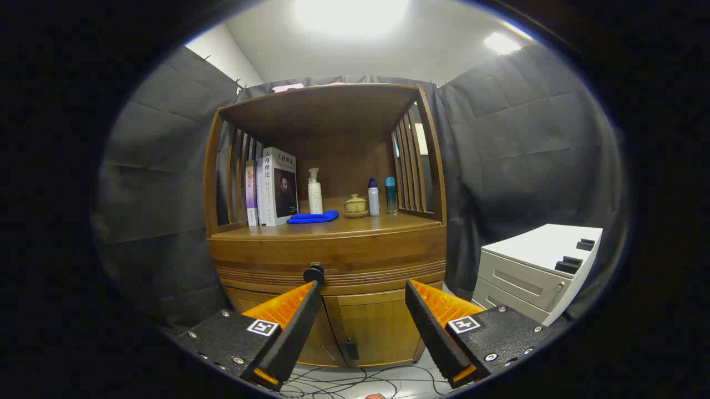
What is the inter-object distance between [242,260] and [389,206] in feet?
1.60

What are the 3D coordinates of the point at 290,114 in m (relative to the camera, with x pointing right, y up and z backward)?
(-0.211, 0.322, -0.460)

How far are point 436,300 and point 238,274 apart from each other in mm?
414

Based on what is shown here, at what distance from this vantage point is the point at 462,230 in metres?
1.14

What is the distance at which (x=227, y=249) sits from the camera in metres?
0.32

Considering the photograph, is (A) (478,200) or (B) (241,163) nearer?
(B) (241,163)

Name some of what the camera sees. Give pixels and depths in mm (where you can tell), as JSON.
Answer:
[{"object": "dark handle", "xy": [351, 349]}, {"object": "wooden cabinet", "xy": [333, 260], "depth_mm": 333}, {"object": "blue cloth", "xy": [313, 217], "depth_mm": 543}, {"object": "small lidded pot", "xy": [355, 205], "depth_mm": 578}, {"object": "countertop", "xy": [333, 225]}, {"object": "white pump bottle", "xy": [314, 191], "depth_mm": 589}]

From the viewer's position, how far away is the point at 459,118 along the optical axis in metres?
1.06

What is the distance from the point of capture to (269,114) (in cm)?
42.8

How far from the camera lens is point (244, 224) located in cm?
49.2

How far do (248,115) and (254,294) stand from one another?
0.56 metres

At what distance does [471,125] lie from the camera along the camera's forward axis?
968mm

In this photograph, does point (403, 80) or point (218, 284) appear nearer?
point (218, 284)

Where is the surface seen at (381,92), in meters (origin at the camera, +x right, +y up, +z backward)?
(0.058, 0.338, -0.379)

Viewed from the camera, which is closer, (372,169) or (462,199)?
(372,169)

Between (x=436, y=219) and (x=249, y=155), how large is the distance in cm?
63.8

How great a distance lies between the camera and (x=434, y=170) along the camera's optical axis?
355mm

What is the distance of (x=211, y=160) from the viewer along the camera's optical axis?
0.33 m
